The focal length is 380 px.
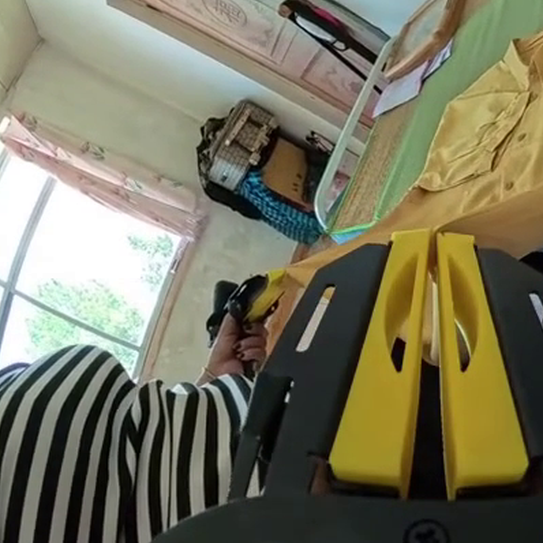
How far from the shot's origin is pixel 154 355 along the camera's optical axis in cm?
362.9

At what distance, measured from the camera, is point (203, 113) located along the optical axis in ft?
10.861

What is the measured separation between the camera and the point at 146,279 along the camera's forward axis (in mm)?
3590

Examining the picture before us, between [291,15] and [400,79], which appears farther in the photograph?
[291,15]

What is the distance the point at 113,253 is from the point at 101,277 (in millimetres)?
252

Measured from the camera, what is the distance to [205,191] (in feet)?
10.910

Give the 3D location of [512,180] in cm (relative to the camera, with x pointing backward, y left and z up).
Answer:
(-50.6, -37.0, 14.5)

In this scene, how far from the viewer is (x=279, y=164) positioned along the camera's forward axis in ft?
9.652

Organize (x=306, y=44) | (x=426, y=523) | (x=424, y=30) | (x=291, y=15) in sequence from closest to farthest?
(x=426, y=523)
(x=424, y=30)
(x=291, y=15)
(x=306, y=44)

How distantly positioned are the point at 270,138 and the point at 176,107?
114.7cm

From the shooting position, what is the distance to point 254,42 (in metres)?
2.194

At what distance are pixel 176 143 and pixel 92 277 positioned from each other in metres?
1.395

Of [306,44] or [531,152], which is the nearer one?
[531,152]

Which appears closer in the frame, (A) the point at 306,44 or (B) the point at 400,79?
(B) the point at 400,79

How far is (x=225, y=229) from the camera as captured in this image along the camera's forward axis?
11.627 feet

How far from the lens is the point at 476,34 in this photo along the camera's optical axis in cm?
84.4

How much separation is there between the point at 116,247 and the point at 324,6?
2708 millimetres

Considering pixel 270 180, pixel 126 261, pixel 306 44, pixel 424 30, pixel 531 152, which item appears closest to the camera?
pixel 531 152

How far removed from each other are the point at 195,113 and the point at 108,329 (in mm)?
2071

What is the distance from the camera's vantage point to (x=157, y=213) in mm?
3363

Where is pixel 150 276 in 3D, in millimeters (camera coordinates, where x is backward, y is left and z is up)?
(-3595, 1116, -51)

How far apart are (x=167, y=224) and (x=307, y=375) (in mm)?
3450

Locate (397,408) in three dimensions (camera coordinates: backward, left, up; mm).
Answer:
(-67, -22, -26)
